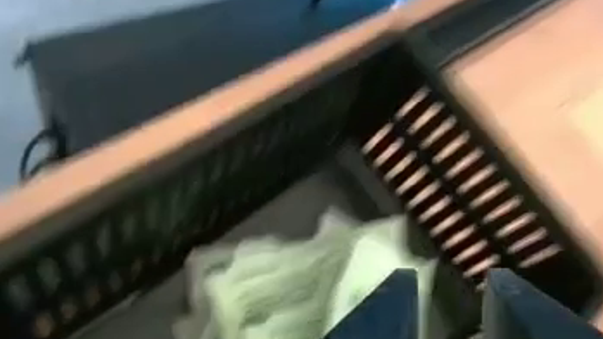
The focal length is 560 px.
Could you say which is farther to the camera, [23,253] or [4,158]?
[4,158]

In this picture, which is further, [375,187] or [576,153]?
[576,153]

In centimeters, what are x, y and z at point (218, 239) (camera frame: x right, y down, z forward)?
(-2.7, 2.3, 19.1)

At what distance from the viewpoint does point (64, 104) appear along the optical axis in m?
0.566

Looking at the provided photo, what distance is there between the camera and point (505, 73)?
26.8cm

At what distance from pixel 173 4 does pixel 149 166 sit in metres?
1.185

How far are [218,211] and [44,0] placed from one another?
1.143m

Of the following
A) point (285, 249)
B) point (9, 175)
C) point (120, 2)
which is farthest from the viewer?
point (120, 2)

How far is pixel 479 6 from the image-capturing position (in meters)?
0.256

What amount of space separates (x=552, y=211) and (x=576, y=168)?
0.325 ft

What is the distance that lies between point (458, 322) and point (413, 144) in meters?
0.069

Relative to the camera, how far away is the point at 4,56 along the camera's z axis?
109.3 cm

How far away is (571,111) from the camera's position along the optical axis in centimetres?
27.2

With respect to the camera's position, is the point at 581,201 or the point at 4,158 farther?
the point at 4,158

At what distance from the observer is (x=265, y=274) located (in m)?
0.160

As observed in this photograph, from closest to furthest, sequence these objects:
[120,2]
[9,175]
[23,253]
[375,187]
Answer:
[23,253] < [375,187] < [9,175] < [120,2]

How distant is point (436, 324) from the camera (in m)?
0.200

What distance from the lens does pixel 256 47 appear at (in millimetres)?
657

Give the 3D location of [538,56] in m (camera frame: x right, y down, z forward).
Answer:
(0.123, -0.059, 0.280)

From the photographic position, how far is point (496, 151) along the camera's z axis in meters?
0.178

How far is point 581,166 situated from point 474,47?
0.259 ft

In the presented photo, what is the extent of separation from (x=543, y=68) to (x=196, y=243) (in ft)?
0.651

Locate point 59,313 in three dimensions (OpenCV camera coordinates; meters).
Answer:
(-0.063, 0.038, 0.156)
